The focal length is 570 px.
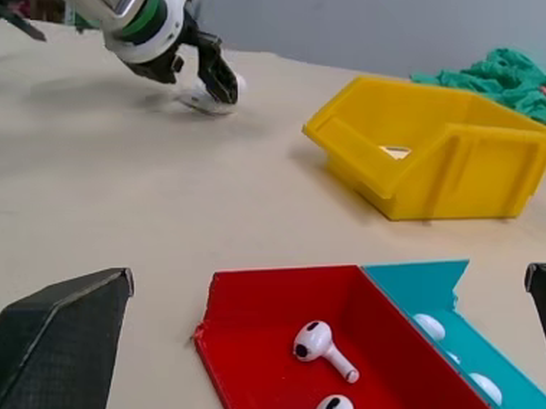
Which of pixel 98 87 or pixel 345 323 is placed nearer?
pixel 345 323

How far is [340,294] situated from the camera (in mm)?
276

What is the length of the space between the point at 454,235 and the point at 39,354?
402 mm

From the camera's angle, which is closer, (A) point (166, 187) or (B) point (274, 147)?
(A) point (166, 187)

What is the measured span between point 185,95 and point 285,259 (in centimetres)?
28.5

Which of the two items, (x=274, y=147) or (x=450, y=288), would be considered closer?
(x=450, y=288)

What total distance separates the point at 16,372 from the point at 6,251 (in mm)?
245

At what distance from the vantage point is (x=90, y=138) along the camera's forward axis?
0.428m

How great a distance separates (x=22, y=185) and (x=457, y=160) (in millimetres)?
291

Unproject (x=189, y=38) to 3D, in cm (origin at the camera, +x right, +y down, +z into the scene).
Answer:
(-7.0, -14.1, 49.6)

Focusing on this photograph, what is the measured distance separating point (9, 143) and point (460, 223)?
0.339m

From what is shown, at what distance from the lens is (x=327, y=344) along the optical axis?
25.4 centimetres

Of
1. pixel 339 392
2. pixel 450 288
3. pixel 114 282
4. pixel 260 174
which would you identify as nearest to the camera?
pixel 114 282

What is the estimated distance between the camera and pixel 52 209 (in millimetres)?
331

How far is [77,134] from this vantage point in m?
0.431

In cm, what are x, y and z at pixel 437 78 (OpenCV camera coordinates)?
(27.9, -21.3, 96.2)

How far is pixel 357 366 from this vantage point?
259mm

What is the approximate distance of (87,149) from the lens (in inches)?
16.17

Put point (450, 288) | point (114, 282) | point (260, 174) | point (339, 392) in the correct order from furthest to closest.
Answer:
point (260, 174) → point (450, 288) → point (339, 392) → point (114, 282)

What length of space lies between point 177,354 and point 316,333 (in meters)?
0.061

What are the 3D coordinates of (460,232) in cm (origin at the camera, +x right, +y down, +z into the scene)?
(14.7, 2.2, 44.1)

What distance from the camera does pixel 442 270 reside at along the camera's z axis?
30.4 centimetres

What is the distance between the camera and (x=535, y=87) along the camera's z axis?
0.832 metres
